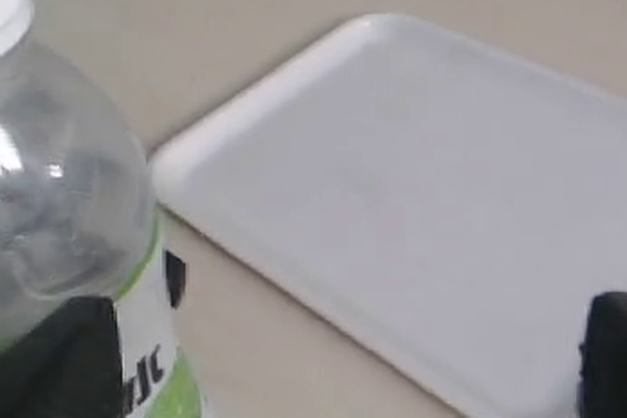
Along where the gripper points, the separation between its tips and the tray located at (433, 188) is 29.6 cm.
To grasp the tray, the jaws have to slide right.
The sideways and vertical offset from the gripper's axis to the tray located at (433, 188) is 4.5 cm to the right and 11.5 cm down.
